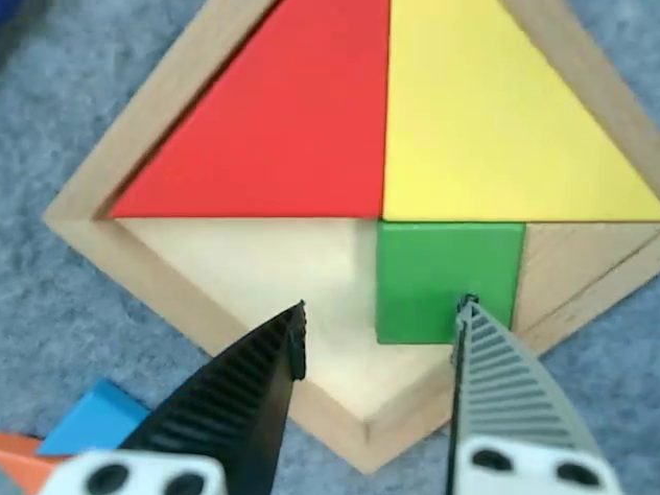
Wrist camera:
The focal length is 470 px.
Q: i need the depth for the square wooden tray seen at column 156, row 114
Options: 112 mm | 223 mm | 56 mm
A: 112 mm
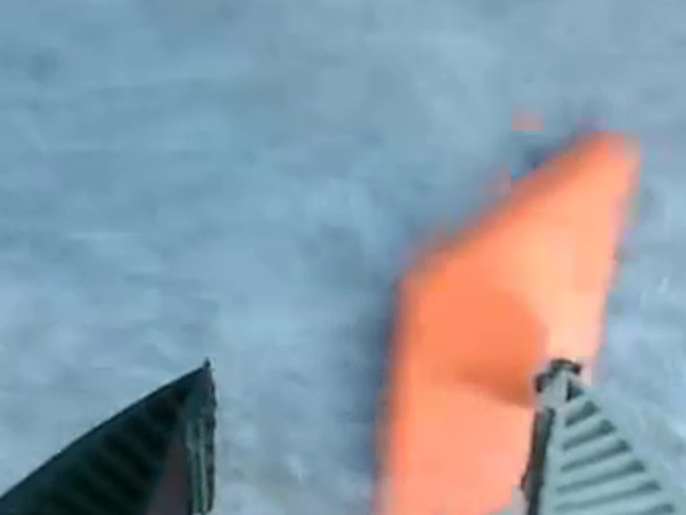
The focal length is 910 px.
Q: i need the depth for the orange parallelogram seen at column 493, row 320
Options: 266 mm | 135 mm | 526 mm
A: 135 mm
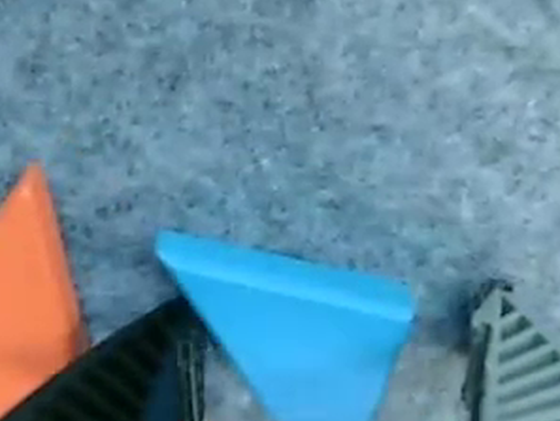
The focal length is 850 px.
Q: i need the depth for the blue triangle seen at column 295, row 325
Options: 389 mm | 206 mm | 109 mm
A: 109 mm
